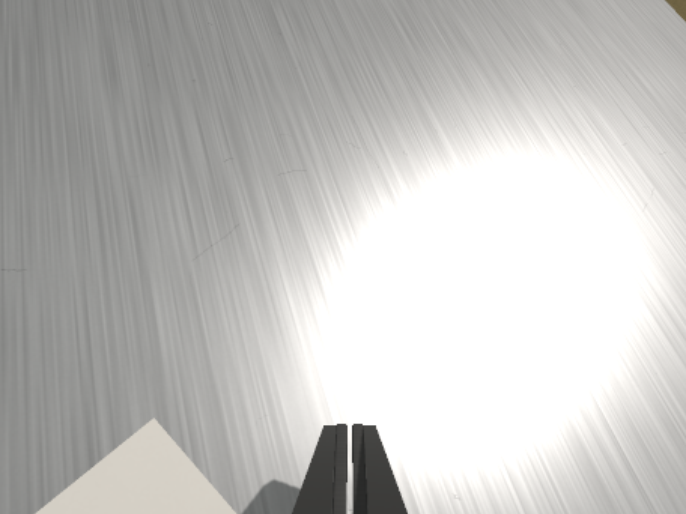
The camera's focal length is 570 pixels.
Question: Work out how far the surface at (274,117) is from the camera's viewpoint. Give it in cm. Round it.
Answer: 19 centimetres

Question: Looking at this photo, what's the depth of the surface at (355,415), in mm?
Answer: 139 millimetres

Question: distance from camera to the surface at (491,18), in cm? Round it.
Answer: 27 centimetres

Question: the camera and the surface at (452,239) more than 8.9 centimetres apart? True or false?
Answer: true

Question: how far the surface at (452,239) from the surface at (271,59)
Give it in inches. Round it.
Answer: 4 inches

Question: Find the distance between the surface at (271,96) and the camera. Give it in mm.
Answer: 192 millimetres

